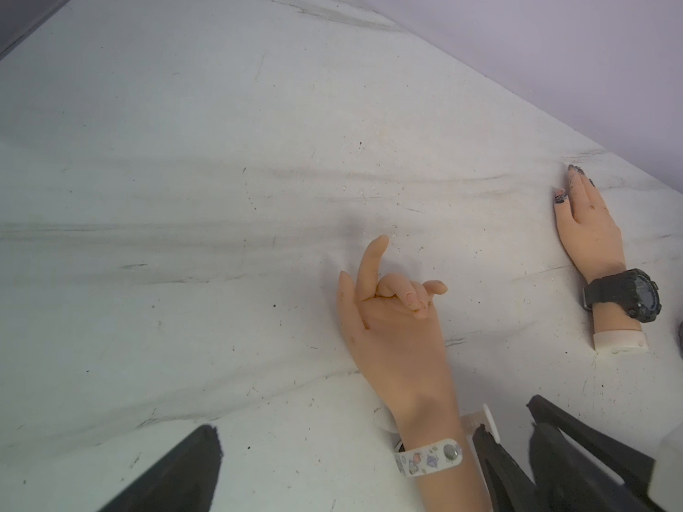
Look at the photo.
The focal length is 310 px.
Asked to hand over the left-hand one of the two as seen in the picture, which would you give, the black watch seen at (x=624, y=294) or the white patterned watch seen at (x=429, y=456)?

The white patterned watch.

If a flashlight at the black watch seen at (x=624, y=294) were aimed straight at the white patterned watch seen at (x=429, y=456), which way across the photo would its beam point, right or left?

Left.

